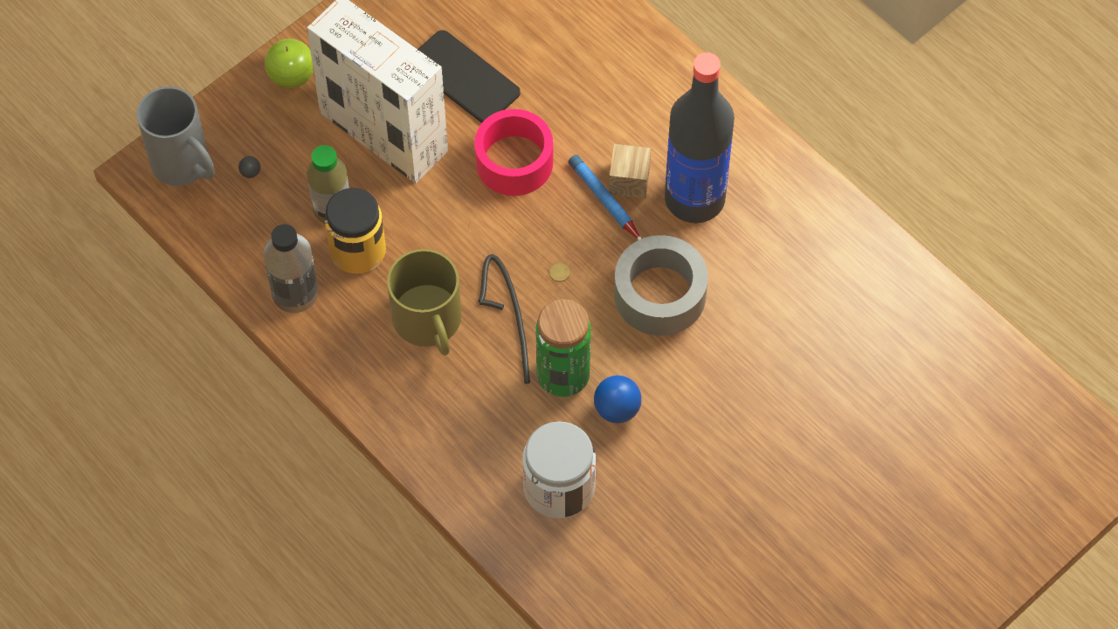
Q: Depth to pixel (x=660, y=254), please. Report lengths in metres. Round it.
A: 3.1 metres.
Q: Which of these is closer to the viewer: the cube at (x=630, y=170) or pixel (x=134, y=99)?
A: The cube at (x=630, y=170).
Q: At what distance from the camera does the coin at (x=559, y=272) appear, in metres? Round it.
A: 3.2 metres.
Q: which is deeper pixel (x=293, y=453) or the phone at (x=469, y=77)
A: Pixel (x=293, y=453).
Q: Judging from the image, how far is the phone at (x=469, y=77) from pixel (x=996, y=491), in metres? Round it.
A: 0.8 metres.
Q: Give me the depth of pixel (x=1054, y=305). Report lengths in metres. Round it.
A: 4.1 metres.
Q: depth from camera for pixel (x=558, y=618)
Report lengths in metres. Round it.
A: 3.0 metres.
